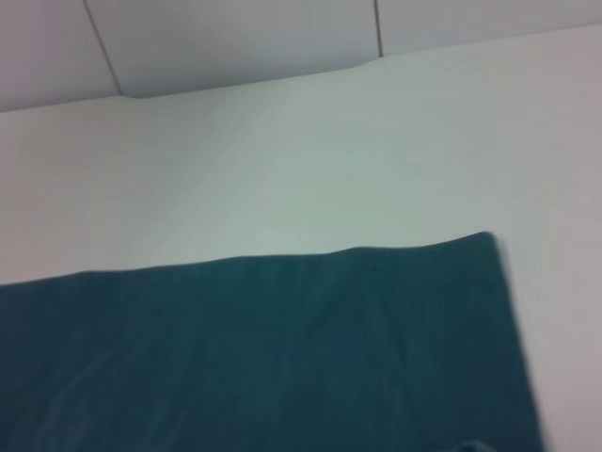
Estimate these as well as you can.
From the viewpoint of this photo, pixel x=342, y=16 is 74.5 cm away.
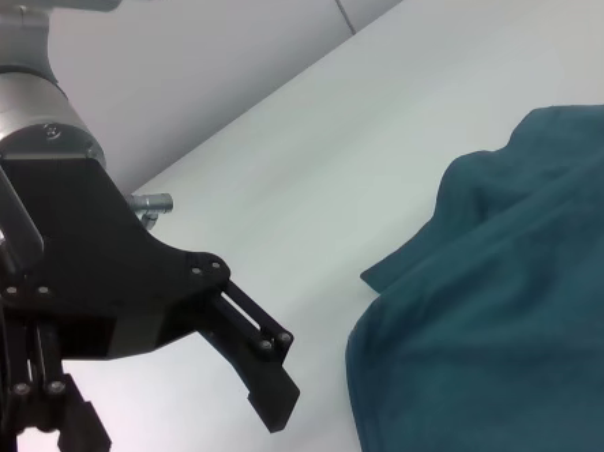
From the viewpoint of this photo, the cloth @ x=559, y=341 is 37.6 cm away.
